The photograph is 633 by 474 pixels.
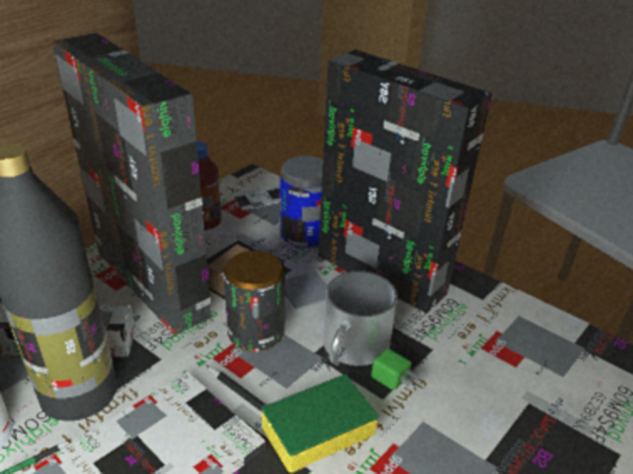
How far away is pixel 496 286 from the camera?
0.93 m

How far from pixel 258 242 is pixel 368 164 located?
24.9 centimetres

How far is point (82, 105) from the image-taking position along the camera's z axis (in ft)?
2.54

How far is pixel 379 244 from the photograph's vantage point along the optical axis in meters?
0.88

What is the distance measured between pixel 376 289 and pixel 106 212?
36.9 cm

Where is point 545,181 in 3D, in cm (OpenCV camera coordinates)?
(54.4, -13.1, 155.6)

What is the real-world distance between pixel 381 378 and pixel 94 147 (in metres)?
0.45

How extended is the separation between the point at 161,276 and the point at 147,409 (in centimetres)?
16.1

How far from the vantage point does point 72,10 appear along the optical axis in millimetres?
1151

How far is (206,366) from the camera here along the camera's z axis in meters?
0.78

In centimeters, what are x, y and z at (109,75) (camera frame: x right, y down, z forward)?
(-21.9, -17.0, 70.0)

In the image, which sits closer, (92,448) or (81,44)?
(92,448)

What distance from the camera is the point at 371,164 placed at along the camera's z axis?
32.53 inches

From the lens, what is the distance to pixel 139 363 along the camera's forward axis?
0.78m

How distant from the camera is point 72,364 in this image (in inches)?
26.03

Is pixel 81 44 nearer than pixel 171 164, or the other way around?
pixel 171 164
